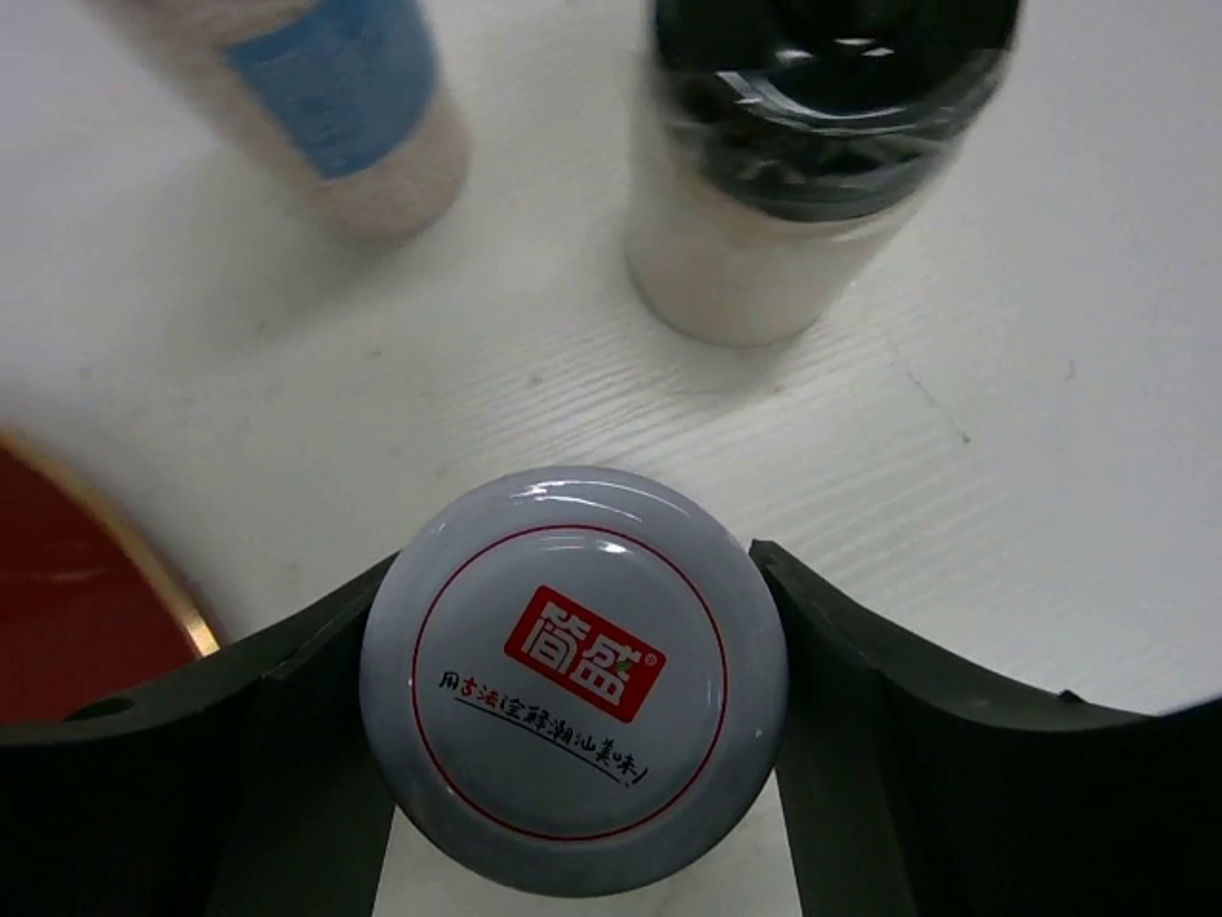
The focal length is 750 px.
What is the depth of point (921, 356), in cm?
21.5
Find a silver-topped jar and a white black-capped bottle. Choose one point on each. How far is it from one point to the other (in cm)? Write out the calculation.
Silver-topped jar: pixel (573, 679), depth ≈ 9.5 cm
White black-capped bottle: pixel (821, 153), depth ≈ 11.1 cm
Gap in the image plane ≈ 8.1 cm
Depth gap = 11.1 - 9.5 = 1.6 cm
Distance = √(gap in the image plane² + depth gap²) = √(8.1² + 1.6²) = 8.3 cm
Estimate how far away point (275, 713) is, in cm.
8.0
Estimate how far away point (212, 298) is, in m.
0.22
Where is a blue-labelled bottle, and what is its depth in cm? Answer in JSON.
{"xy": [344, 96], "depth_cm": 15.5}
